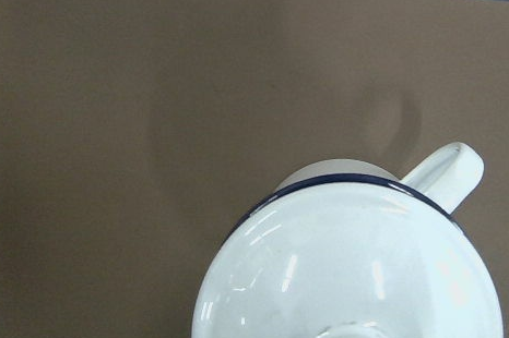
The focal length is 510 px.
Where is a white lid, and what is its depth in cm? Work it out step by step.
Pixel: (352, 275)
Edges: (208, 272), (487, 272)
Size in the image = 487 - 208 = 279 px
Physical size ≈ 9.3 cm
Distance = focal length × physical size / size in the image = 510 × 9.3 / 279 = 17.0 cm
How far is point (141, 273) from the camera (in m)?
0.298
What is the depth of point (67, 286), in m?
0.300
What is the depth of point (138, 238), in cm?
29.8
